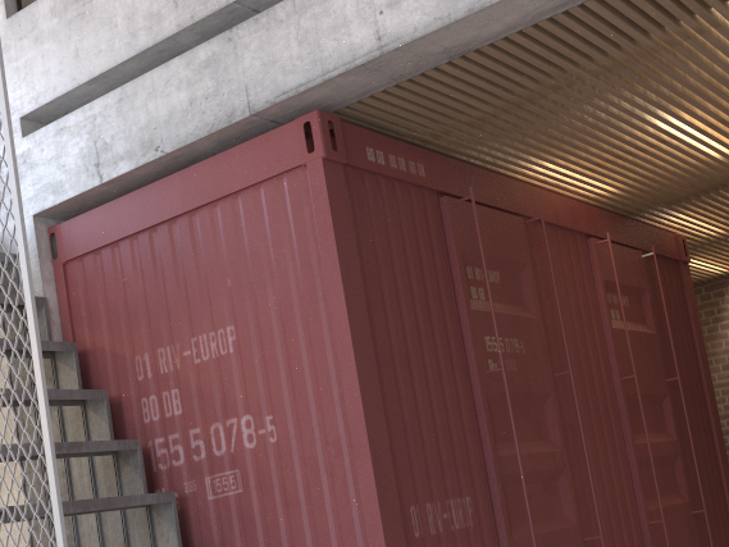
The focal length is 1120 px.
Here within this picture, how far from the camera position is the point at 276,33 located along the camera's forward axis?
527 cm

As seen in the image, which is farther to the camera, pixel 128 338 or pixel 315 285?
pixel 128 338

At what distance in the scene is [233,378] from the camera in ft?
17.7

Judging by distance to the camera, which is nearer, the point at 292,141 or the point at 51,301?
the point at 292,141

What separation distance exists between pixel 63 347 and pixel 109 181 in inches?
35.2

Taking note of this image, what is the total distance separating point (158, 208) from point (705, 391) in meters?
4.97

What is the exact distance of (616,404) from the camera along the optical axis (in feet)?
24.1

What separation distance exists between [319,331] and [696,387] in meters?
4.54

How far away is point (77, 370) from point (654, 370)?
4085 millimetres

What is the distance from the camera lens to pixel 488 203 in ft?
21.2

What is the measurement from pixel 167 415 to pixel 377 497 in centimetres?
135

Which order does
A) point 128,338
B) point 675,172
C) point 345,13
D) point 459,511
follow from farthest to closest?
1. point 675,172
2. point 128,338
3. point 459,511
4. point 345,13

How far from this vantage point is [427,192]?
5.95 metres

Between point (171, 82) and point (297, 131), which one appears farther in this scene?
point (171, 82)

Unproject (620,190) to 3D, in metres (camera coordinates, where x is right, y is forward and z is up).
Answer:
(1.73, 7.72, 0.55)

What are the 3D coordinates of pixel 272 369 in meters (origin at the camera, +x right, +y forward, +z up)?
(-0.43, 5.27, -0.45)

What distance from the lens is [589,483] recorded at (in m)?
6.68

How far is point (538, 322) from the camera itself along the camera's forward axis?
258 inches

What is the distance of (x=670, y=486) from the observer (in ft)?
25.3

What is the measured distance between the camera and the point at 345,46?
198 inches

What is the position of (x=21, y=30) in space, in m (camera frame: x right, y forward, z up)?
(-1.89, 6.36, 1.33)

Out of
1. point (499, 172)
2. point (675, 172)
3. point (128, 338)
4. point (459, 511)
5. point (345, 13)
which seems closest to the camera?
point (345, 13)

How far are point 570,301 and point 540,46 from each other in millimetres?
2375
